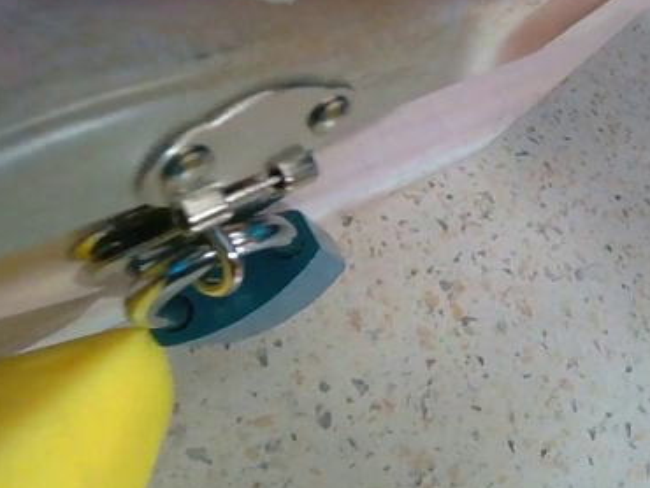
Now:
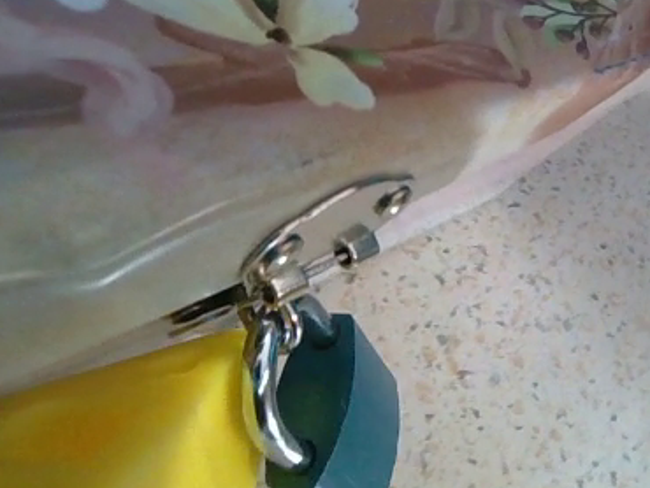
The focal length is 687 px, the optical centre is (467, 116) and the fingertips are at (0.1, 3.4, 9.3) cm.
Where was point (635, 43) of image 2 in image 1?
out of view
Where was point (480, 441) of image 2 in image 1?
[485, 388]
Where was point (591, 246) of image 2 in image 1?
[605, 197]
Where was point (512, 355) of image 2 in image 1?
[519, 303]
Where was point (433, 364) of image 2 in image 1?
[434, 309]
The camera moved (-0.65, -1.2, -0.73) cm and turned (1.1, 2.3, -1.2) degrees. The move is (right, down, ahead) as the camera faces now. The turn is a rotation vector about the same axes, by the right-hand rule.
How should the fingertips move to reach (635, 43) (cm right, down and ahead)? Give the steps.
Match in image 1: out of view, so can't triangulate
Depth by eye ≈ 11.6 cm
Right of the camera = (x - centre x) * depth / focal length = (635 - 467) * 11.6 / 687 = 2.8 cm
Down from the camera = (y - centre y) * depth / focal length = (43 - 116) * 11.6 / 687 = -1.2 cm
From the fingertips = (right, down, depth) - fingertips = (2.8, -1.2, 11.6) - (0.1, 3.4, 9.3) = (2.7, -4.6, 2.3) cm
Would closing now pinch that exact spot? no
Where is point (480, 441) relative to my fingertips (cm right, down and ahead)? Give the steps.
Match in image 1: (485, 388)
Lens distortion: small
Without the rotation = (485, 388) rotated by (-1.1, -2.3, 1.2) degrees = (452, 403)
Shift in y = 403 - 441 = -38 px
Pixels from centre = 403 - 116 = 287 px
Depth = (focal length * move down - pixels from centre * move ahead) / shift = (687 * (-1.2) - 287 * (-0.73)) / (-38) = (-824.4 - (-209.51)) / (-38) = -614.89 / (-38) = 16.2 cm
Right of the camera = (x - centre x) * depth / focal length = (480 - 467) * 16.2 / 687 = 0.3 cm
Down from the camera = (y - centre y) * depth / focal length = (441 - 116) * 16.2 / 687 = 7.7 cm
From the fingertips = (right, down, depth) - fingertips = (0.3, 7.7, 16.2) - (0.1, 3.4, 9.3) = (0.2, 4.3, 6.9) cm
Would closing now pinch that exact spot? no
